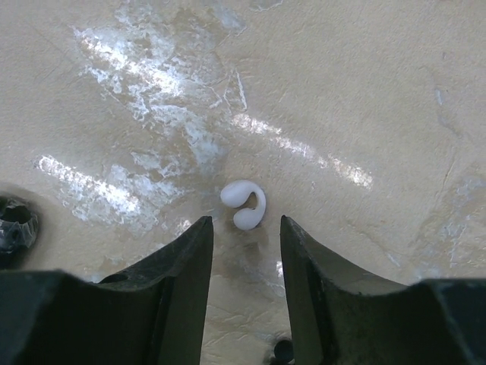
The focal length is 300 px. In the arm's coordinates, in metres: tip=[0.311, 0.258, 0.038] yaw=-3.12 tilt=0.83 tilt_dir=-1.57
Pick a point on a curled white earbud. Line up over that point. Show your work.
Curled white earbud: pixel (238, 192)
Where the gripper would land: (245, 215)
Gap right in the picture ≈ -0.005 m
Gap up in the picture ≈ 0.014 m
Picture right, in the arm's axes = (cos(yaw), sin(yaw)) = (cos(-3.12), sin(-3.12)) = (-1.000, -0.022)
Picture up, in the arm's axes = (-sin(yaw), cos(yaw)) = (0.022, -1.000)
Move = gap right × picture right + gap up × picture up = -0.005 × (-1.000, -0.022) + 0.014 × (0.022, -1.000) = (0.005, -0.014) m
New position = tip + move = (0.311, 0.258) + (0.005, -0.014) = (0.316, 0.244) m
Length of the move = √(0.005² + (-0.014)²) = 0.015 m
Lined up before the move (within 0.02 m)? 0.015 < 0.02, so yes
